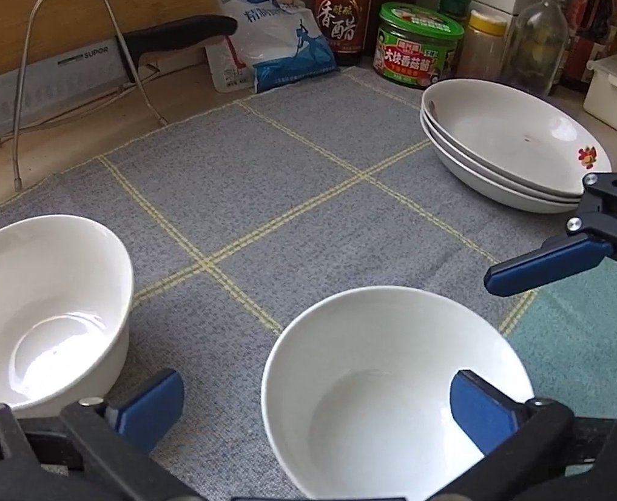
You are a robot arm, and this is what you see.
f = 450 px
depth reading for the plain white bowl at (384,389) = 0.189 m
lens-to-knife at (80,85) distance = 0.327 m
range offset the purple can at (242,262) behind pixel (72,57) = Not in this picture
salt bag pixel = (262,37)
